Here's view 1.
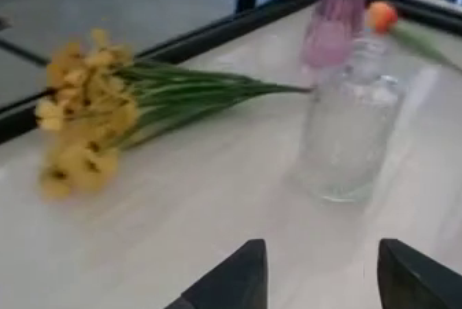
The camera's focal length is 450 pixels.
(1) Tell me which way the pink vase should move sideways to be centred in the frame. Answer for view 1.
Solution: left
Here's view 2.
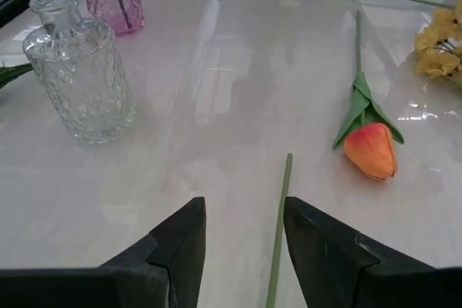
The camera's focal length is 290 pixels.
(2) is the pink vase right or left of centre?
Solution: left
